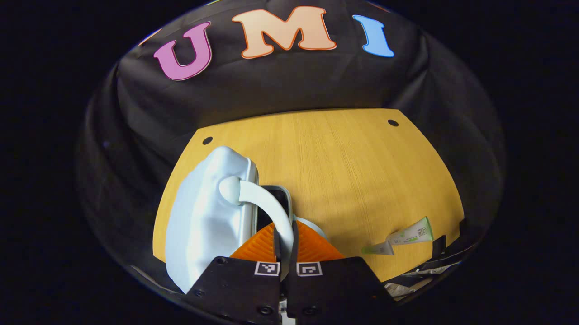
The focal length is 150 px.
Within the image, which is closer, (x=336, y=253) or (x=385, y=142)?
(x=336, y=253)

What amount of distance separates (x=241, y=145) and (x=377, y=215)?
18.71 inches

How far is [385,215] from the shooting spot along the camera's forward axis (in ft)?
0.862

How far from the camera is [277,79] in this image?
17.30 inches

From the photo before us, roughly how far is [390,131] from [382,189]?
0.295 m

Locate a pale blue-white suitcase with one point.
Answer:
[203, 217]

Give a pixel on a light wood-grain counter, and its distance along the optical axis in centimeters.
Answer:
(344,171), 35.8 centimeters

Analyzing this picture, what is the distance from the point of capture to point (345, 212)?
28.9 centimetres

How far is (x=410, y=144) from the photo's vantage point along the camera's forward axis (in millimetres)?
383

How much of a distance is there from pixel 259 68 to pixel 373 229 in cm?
63.8

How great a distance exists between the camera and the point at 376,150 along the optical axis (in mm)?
389

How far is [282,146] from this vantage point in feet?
1.468

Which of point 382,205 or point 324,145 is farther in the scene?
point 324,145

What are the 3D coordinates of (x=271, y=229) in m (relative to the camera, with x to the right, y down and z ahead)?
(-0.016, 0.068, 0.121)

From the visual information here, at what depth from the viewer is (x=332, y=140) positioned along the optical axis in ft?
1.439

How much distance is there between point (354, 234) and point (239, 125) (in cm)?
58.3

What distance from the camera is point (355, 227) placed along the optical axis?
26.2cm

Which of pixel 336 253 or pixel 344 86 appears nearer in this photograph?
pixel 336 253

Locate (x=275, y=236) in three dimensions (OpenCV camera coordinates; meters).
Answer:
(-0.011, 0.068, 0.107)
